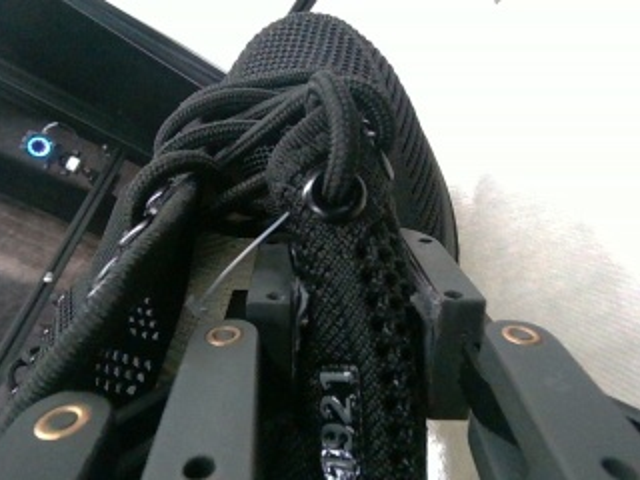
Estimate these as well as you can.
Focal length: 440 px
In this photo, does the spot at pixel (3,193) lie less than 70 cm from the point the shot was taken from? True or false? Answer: False.
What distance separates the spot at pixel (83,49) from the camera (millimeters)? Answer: Somewhere near 1239 mm.
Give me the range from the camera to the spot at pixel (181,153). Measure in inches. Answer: The spot at pixel (181,153) sits about 4 in away.
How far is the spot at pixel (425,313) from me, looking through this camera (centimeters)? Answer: About 8 cm.
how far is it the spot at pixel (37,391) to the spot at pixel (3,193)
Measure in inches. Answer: Estimated: 58 in.
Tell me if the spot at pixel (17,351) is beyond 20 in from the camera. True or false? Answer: True.
